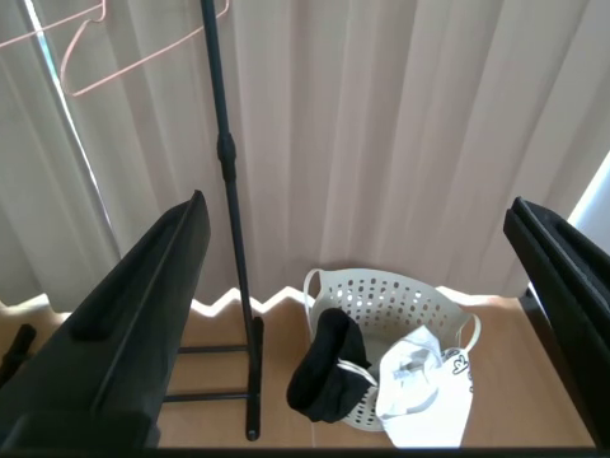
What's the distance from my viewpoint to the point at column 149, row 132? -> 104 cm
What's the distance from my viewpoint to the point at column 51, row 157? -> 108 cm
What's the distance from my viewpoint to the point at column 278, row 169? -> 115 cm
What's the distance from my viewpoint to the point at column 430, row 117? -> 104 cm
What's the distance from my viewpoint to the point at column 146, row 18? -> 86 cm
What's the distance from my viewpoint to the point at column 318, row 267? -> 142 cm
